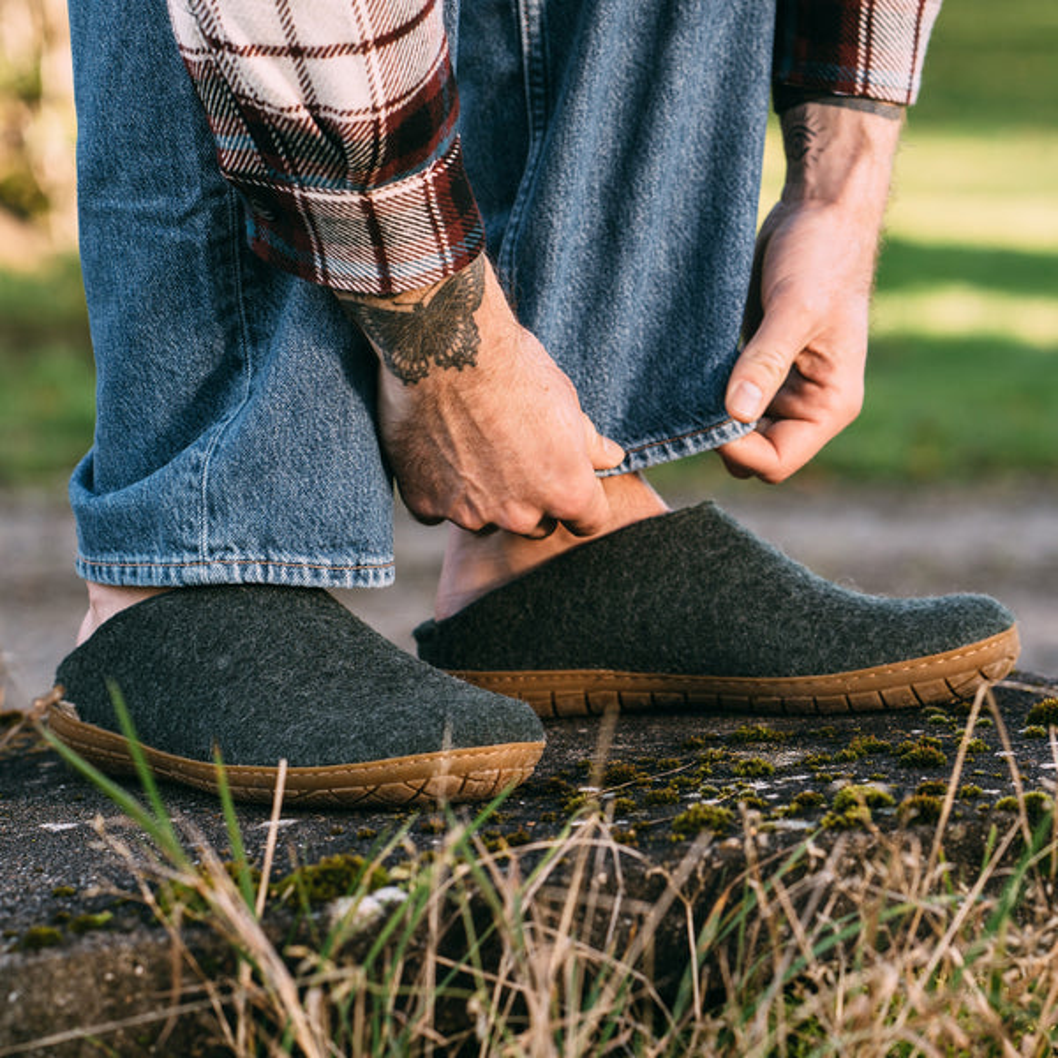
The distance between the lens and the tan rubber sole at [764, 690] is 101.9 centimeters.
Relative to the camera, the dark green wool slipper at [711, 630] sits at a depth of 102.1 centimeters.
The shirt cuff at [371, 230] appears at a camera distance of 86.9 centimeters.
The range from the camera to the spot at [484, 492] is 93.8 centimeters.
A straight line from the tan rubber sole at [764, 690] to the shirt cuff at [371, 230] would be 31.0 centimeters long.
